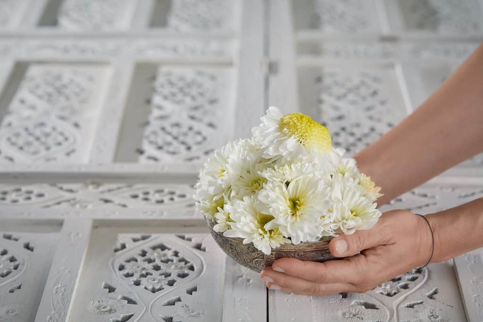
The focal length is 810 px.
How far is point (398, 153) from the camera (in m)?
0.997
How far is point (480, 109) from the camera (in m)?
0.975
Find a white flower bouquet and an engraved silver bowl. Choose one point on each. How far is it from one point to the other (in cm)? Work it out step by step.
White flower bouquet: at (285, 186), depth ≈ 76.8 cm
Engraved silver bowl: at (278, 253), depth ≈ 81.6 cm
Gap in the image plane ≈ 6.9 cm
Depth gap = 81.6 − 76.8 = 4.8 cm
Distance = √(gap in the image plane² + depth gap²) = √(6.9² + 4.8²) = 8.4 cm
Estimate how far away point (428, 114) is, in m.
1.002
